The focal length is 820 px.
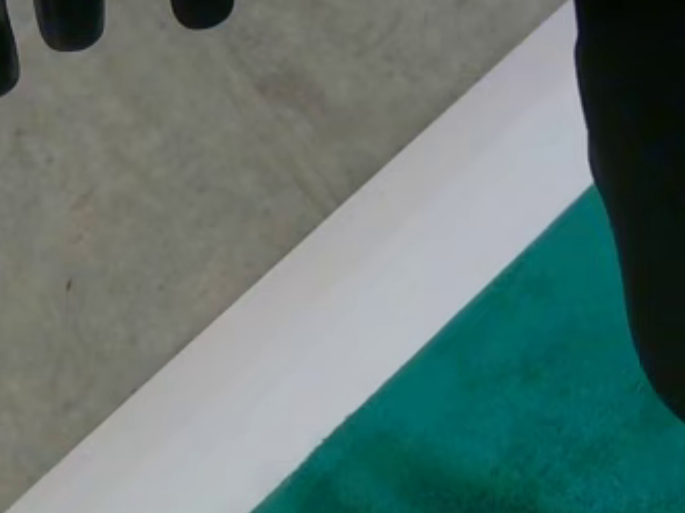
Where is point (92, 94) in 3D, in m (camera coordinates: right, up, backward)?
(-0.194, 0.126, -0.622)

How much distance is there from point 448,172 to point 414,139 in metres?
0.135

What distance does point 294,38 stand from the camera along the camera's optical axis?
26.85 inches

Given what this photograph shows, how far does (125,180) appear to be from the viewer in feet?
2.079

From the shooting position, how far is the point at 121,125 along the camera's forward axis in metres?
0.631

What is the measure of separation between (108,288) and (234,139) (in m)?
0.158

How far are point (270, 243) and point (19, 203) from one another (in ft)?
0.668

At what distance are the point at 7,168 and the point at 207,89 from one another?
170 mm

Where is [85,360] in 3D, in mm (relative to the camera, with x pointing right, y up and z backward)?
(-205, -83, -625)

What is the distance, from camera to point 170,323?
65.0 cm

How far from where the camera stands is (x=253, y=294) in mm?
652

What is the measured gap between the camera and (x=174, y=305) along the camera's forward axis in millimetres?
652

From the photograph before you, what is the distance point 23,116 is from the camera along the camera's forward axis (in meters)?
0.603

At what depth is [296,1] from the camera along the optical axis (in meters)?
0.681

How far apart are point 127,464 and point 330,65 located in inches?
14.50

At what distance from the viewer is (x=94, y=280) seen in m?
0.626

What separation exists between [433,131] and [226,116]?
6.74 inches

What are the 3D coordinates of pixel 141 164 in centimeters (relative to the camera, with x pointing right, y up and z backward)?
(-16.0, 7.3, -63.8)
